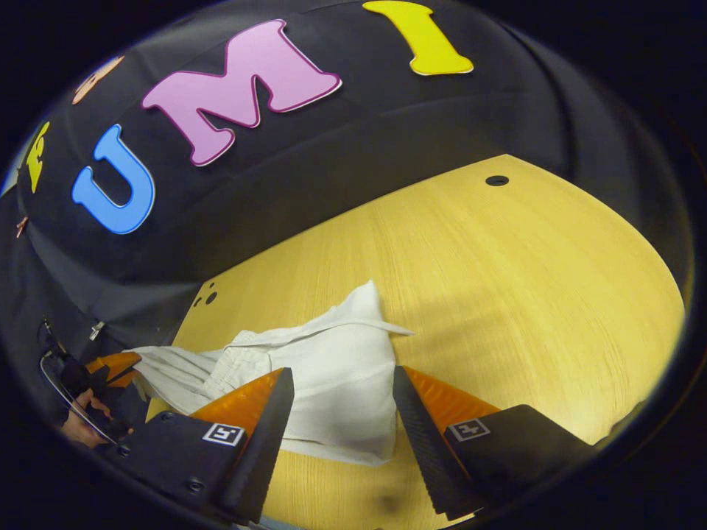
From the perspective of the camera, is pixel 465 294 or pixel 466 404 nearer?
pixel 466 404

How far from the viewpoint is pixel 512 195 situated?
15.36 inches

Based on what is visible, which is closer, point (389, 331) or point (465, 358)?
point (465, 358)

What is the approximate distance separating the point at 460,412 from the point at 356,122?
1.876 ft

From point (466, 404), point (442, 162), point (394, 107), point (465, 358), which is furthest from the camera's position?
point (442, 162)

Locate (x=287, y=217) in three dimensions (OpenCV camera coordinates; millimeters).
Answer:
(-181, -150, 624)

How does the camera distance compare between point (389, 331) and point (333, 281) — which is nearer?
point (389, 331)

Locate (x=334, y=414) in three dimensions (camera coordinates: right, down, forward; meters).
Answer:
(-0.019, 0.194, 0.221)

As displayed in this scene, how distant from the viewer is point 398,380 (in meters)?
0.139

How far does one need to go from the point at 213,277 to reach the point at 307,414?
75.8 centimetres

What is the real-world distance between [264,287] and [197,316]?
336mm

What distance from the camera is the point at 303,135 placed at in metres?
0.446

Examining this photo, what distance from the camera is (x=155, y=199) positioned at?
44.6 centimetres

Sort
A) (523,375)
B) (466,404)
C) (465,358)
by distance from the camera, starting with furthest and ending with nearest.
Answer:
(465,358) > (523,375) > (466,404)

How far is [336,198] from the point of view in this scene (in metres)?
0.606

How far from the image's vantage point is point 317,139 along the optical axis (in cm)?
46.1

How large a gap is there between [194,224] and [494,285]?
72.3cm

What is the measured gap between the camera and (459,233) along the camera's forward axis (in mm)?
386

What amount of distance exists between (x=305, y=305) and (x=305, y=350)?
0.134 metres

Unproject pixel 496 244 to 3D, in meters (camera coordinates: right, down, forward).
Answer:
(0.228, -0.038, 0.328)

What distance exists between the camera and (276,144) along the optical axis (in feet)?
1.468

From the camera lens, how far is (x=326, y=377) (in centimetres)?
26.5

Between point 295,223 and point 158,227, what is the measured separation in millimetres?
433
